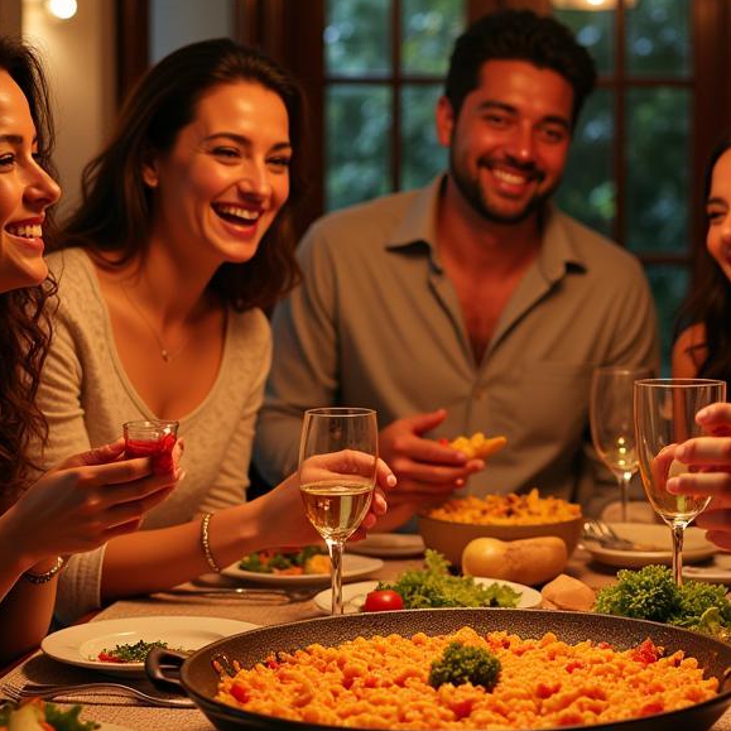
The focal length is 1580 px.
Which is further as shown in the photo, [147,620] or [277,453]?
[277,453]

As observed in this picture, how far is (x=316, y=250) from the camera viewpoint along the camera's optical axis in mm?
3510

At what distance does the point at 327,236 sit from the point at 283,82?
0.67 m

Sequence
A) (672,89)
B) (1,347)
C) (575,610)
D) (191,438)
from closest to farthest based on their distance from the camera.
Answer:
(575,610), (1,347), (191,438), (672,89)

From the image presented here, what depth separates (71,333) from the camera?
2586 millimetres

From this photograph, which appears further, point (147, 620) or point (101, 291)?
point (101, 291)

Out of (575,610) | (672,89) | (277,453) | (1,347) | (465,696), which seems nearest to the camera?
(465,696)

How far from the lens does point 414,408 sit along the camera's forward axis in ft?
11.2

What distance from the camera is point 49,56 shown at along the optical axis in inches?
177

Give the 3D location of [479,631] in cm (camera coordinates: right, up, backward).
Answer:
(12, -27, -162)

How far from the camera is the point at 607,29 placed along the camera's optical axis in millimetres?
5382

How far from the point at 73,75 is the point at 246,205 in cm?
192

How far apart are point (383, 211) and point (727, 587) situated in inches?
64.0

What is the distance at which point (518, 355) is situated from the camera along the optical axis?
3402 millimetres

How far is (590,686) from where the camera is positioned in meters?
1.36

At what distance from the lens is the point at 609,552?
89.0 inches

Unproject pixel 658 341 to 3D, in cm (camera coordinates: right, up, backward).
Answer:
(65, 5, -348)

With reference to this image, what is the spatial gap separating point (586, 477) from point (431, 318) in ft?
1.58

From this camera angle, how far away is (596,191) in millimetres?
5441

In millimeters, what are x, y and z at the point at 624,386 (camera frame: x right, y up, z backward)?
(361, -30, -2188)

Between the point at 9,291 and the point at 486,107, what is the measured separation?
1.66m

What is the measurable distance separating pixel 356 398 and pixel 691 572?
4.43 ft
